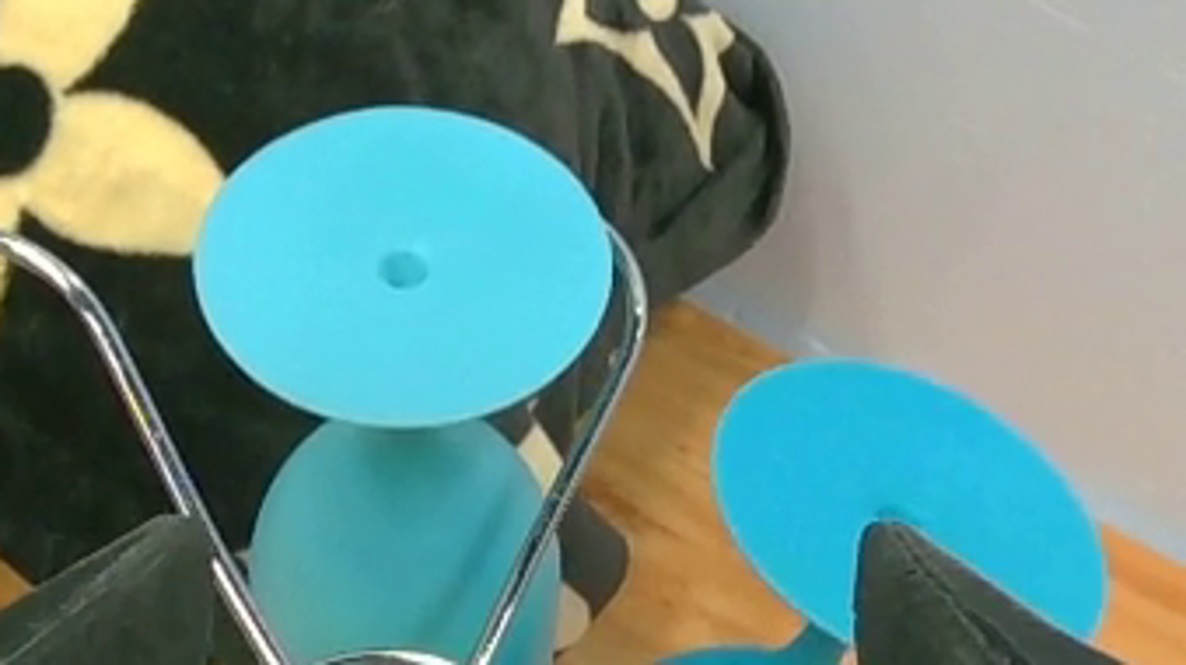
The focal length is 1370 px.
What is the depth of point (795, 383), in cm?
25.4
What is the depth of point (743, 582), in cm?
64.4
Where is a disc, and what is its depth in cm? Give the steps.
Location: (400, 264)
Endpoints: (194, 266), (610, 266)
Size in pixels = 610 - 194 = 416 px
True size ≈ 7.5 cm
Distance = focal length · true size / size in pixels = 1370 · 7.5 / 416 = 24.7 cm
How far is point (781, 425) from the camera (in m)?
0.246
